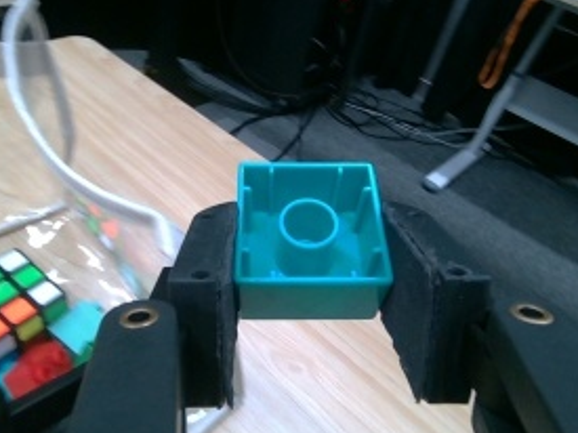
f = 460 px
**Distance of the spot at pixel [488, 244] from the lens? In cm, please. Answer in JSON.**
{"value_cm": 157.1}

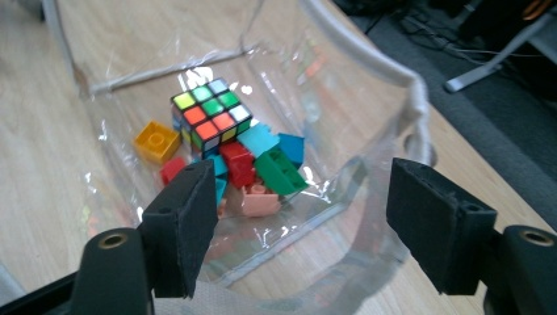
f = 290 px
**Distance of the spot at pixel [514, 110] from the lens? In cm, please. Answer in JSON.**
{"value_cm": 157.4}

